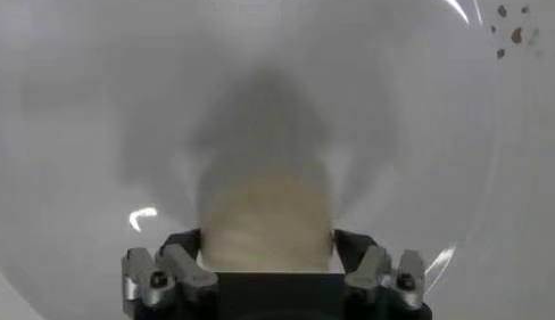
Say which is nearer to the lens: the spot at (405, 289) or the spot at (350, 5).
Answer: spot at (405, 289)
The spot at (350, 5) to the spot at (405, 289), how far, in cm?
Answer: 17.2
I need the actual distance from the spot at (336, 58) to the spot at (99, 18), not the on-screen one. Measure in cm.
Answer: 14.7
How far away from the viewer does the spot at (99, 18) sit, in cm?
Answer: 20.9
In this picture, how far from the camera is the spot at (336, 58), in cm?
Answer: 24.1
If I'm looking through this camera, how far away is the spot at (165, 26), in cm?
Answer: 21.9
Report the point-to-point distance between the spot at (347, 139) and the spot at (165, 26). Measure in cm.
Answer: 13.5
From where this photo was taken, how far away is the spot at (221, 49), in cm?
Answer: 22.8
